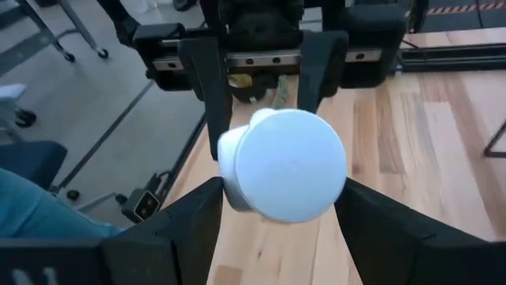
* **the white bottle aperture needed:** 2.0in
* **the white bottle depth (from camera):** 3.4in
